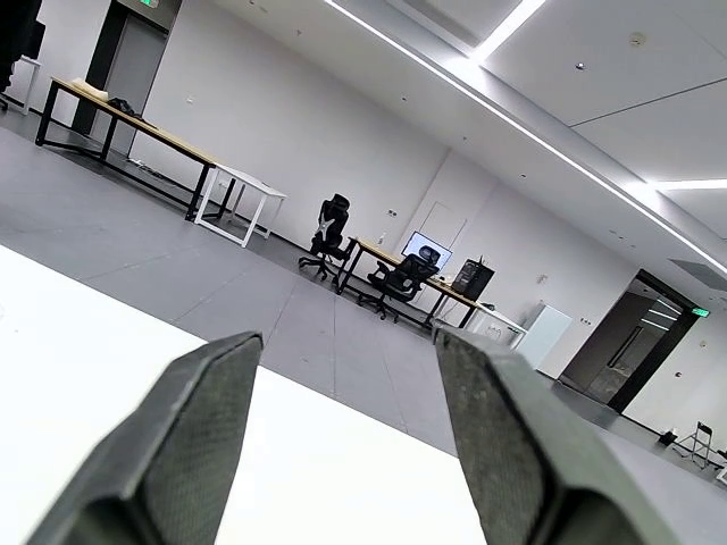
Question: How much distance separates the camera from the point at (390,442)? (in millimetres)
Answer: About 384 millimeters from the camera.

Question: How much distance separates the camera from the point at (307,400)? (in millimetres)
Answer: About 379 millimeters from the camera.

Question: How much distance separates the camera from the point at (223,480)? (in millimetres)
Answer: About 76 millimeters from the camera.

